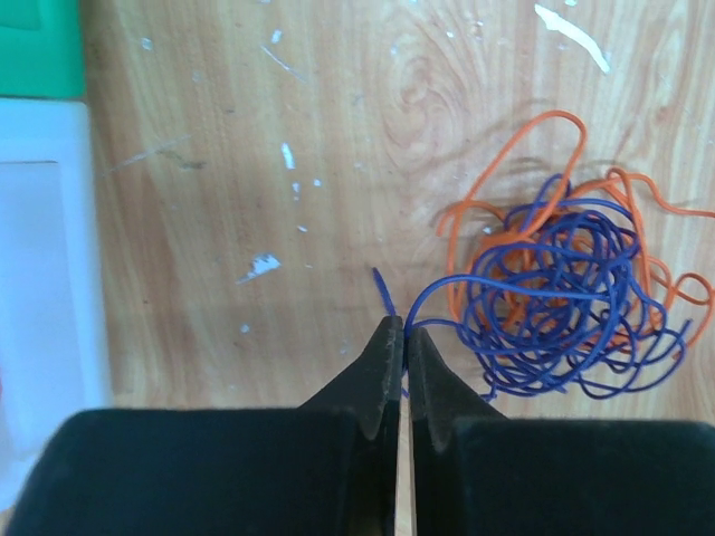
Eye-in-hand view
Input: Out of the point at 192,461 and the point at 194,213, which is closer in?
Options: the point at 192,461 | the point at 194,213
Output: the point at 192,461
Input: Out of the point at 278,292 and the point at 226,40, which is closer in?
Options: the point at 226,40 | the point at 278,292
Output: the point at 226,40
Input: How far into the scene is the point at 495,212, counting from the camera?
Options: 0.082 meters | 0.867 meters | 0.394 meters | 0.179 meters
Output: 0.179 meters
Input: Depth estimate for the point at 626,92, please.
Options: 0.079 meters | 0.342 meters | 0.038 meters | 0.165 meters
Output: 0.165 meters
